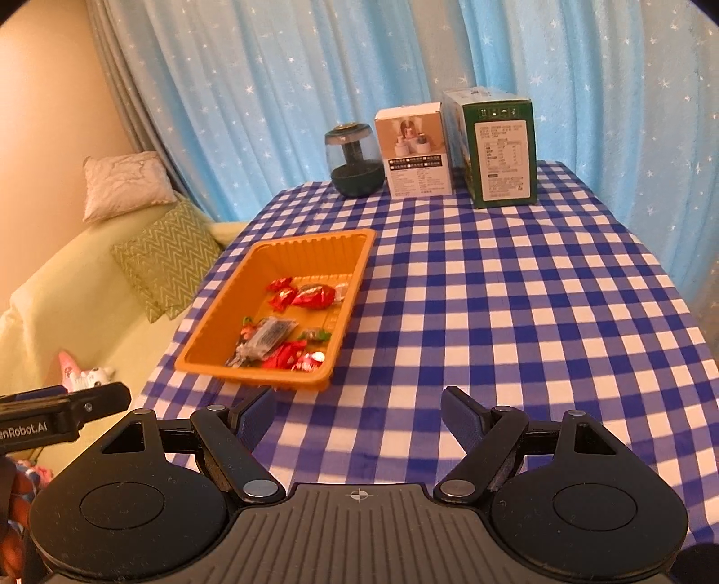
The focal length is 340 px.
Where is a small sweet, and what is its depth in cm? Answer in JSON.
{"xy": [315, 297], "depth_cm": 46.3}
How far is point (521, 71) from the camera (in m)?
0.577
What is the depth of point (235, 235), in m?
1.305
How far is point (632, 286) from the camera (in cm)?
35.3
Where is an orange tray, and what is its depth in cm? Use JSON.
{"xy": [333, 258], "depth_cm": 51.8}
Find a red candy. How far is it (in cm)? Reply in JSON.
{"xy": [283, 298], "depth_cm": 49.6}
